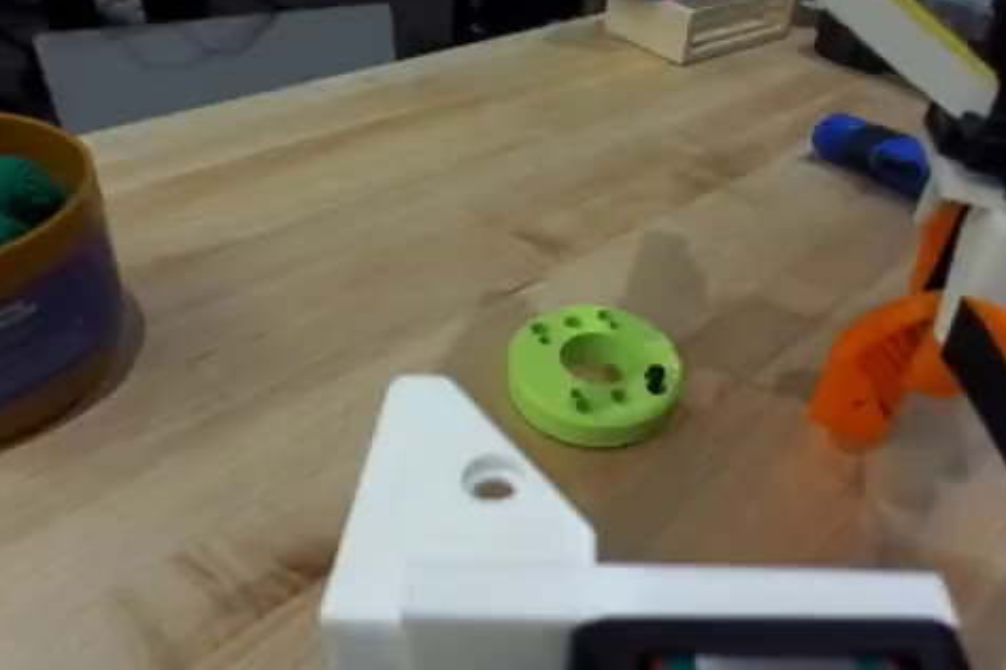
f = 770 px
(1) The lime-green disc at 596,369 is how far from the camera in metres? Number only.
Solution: 0.409
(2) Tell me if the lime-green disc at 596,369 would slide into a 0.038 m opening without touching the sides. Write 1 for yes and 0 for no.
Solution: 0
